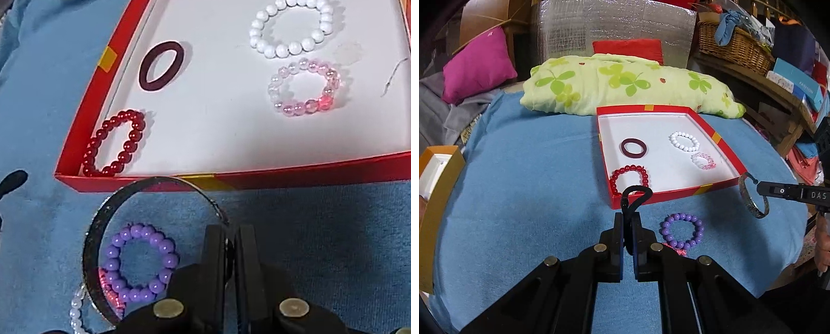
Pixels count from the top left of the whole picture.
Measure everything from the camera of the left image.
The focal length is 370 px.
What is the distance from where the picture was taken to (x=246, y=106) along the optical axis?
0.810 ft

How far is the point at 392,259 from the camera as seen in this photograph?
160 millimetres

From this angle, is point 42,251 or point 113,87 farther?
point 113,87

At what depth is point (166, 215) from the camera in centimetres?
24.2

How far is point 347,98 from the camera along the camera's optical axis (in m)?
0.210

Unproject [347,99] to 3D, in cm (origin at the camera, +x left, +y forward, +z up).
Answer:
(-8.5, 20.9, 4.0)

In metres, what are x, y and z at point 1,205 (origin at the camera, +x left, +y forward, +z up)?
(0.221, 0.360, -0.046)

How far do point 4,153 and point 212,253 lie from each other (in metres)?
0.400

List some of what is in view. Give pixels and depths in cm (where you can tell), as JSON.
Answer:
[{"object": "red tray", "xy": [359, 3], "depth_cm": 23.8}, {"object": "silver bangle", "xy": [121, 214]}, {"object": "white bead bracelet", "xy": [294, 24]}, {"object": "pink bead bracelet", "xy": [306, 88]}, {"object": "dark ring", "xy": [162, 65]}, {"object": "clear bead bracelet", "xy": [79, 314]}]

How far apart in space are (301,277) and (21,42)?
2.137 feet

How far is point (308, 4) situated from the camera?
10.10 inches

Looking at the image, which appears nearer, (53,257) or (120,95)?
(53,257)

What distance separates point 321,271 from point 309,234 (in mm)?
21

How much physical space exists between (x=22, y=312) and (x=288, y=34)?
0.314 meters

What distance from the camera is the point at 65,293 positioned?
0.259 m

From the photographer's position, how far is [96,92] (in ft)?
1.067

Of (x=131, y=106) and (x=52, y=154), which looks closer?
(x=131, y=106)

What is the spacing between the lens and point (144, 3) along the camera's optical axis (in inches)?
15.08
